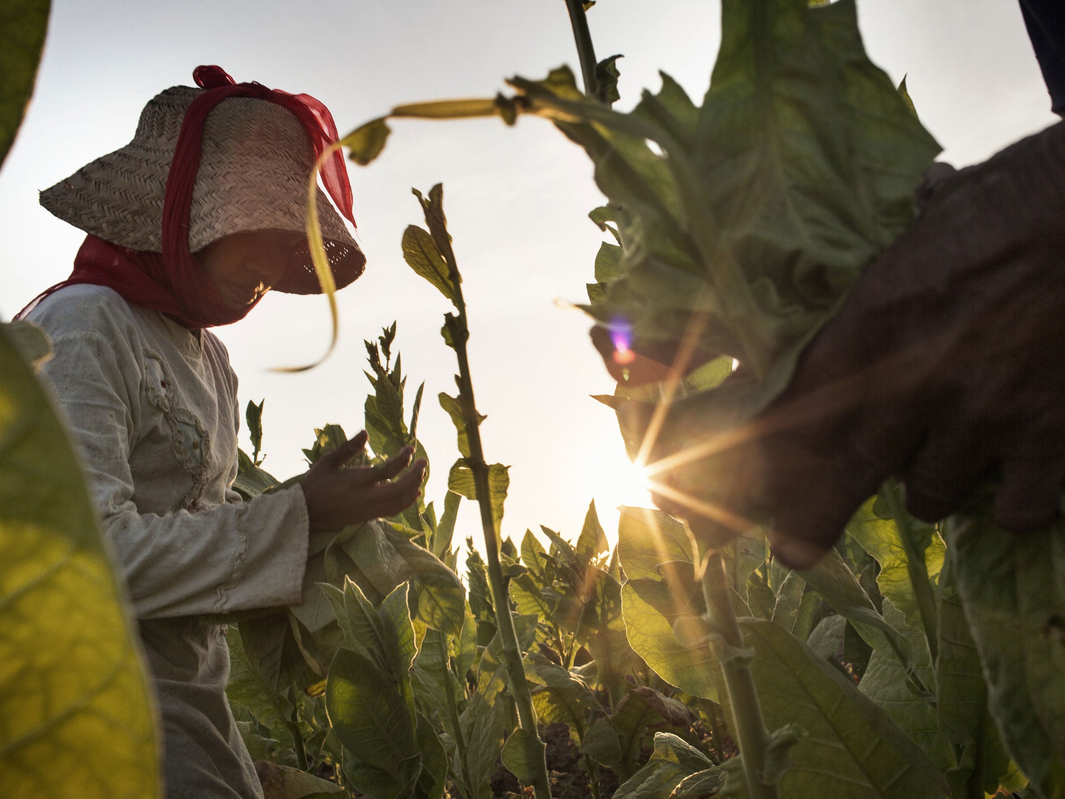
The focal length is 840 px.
- In the actual world, the straw hat at <223, 185> is how far from pixel <812, 240>?
- about 798 mm
- Which is the closer of the two, pixel <812, 240> or the straw hat?
- pixel <812, 240>
- how far between pixel <833, 386> and pixel <783, 229>
- about 82 mm
- How far does the camera sit from pixel <833, 386>?
- about 418 mm
- camera to pixel <1037, 426> distance pls
- about 405 mm
- Find the depth of pixel <783, 229>.
- about 420 mm
